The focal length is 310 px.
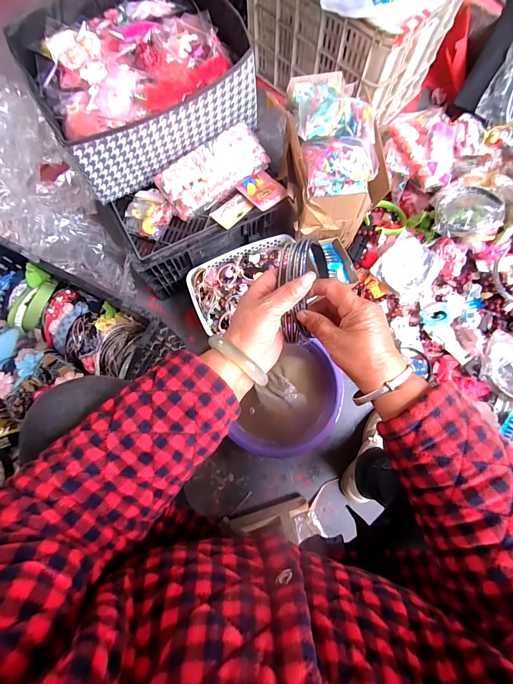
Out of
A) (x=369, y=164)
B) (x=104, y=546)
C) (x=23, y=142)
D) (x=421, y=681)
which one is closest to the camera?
(x=421, y=681)

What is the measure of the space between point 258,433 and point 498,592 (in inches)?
20.64

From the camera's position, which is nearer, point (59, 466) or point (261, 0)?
point (59, 466)

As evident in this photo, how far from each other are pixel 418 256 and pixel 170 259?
64.0 centimetres

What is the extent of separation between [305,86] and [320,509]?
95.2cm

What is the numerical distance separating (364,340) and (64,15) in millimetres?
896

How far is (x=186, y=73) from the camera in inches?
23.25

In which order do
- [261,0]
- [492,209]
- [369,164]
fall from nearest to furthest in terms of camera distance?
[369,164] → [492,209] → [261,0]

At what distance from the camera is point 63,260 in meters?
0.831

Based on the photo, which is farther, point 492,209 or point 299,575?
point 492,209

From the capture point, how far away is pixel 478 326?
2.598 ft

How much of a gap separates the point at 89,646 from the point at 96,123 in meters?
0.731

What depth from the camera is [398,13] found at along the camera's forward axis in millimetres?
680

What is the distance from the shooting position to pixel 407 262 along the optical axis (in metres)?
0.819

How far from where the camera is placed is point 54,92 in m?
0.624

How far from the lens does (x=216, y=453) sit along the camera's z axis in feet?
2.503

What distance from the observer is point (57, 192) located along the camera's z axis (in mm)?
882

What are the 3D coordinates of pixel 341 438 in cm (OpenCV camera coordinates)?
(20.9, 23.6, 75.8)

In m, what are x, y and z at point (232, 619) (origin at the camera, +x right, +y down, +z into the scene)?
(-0.014, 0.165, 0.184)

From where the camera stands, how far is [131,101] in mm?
565

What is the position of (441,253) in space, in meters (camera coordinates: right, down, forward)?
(0.499, -0.240, 0.833)

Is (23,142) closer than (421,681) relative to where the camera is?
No

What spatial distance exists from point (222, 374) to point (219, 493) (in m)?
0.559
